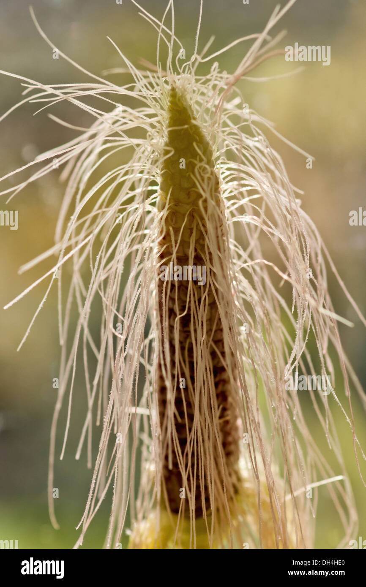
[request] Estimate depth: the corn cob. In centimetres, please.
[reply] 24.8 cm
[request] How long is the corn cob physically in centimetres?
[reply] 14.5 cm
